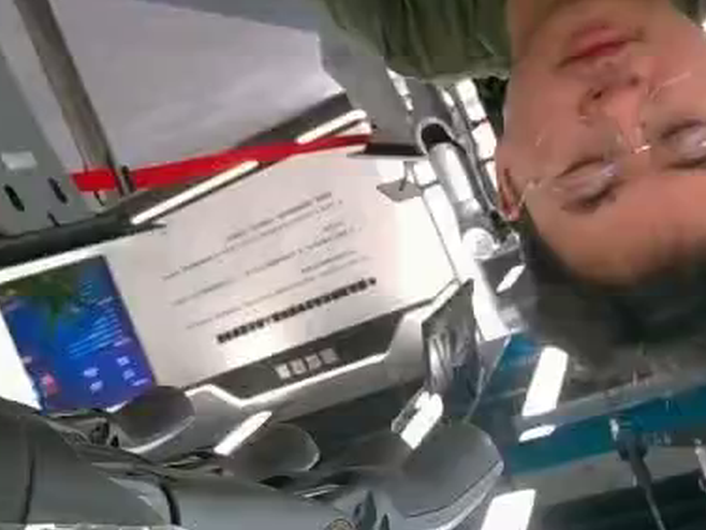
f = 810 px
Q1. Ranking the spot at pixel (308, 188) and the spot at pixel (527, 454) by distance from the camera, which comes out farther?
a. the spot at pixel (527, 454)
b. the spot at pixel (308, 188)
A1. b

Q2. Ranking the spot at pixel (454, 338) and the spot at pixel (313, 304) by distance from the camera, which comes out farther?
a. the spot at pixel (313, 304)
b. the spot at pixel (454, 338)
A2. a

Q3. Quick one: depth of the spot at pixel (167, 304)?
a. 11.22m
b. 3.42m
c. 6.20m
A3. c

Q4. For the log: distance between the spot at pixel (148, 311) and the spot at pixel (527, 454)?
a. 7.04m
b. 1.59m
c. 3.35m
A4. c

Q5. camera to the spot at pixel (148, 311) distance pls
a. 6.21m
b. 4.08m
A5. a

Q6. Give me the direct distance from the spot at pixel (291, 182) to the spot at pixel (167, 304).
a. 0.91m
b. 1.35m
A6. b

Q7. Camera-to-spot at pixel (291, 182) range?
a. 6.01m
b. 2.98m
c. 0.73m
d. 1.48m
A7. a

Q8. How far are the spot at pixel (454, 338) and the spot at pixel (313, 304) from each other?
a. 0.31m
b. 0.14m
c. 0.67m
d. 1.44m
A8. d

